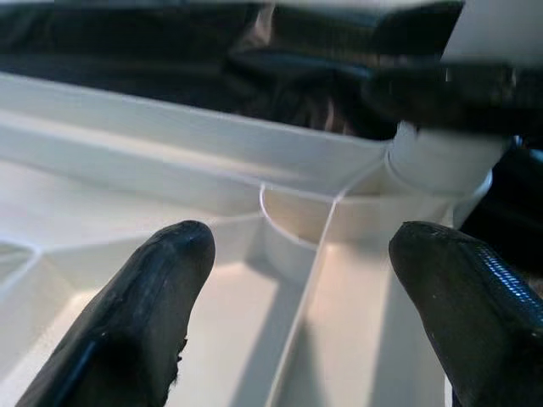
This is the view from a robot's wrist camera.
Input: How far away from the viewer does point 361,202 sit?
Output: 6.3 inches
Input: How far away from the viewer does point 305,355 sit?
Output: 5.2 inches
Input: How far away from the viewer does point 75,301 sit?
Output: 5.9 inches
Input: How far away from the viewer does point 480,376 sit?
Output: 2.5 inches
